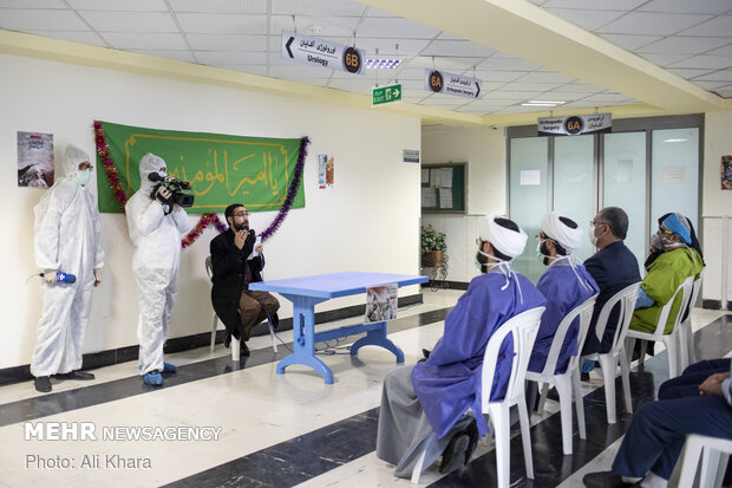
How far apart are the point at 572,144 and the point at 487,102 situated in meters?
2.15

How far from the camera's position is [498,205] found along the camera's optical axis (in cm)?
1052

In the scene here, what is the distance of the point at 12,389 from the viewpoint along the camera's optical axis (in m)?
4.96

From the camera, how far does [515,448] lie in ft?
12.3

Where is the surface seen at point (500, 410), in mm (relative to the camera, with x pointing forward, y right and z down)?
(3053, 616, 765)

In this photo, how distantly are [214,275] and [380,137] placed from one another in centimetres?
352

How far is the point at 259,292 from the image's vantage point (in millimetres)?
6078

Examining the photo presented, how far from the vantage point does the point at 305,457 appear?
3.61m

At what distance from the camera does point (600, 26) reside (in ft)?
16.6

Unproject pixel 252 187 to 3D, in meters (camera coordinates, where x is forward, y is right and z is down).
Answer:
(6.91, -1.19, -0.59)

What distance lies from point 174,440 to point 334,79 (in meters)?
4.16

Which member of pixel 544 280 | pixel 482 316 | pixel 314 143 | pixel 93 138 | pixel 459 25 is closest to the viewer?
pixel 482 316

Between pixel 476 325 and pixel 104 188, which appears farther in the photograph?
pixel 104 188

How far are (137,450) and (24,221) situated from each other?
2.38 meters

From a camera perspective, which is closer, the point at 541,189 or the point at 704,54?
the point at 704,54

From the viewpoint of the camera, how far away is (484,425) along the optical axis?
300 cm

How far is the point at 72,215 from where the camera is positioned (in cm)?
502

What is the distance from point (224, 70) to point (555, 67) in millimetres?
3052

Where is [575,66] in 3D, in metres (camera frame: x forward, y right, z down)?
(5.86, 1.85, -1.56)

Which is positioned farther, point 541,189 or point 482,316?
point 541,189

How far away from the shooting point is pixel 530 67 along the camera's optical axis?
6.44 m

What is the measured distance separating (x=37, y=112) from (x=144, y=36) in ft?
3.48

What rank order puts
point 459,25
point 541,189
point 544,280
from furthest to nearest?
point 541,189 → point 459,25 → point 544,280
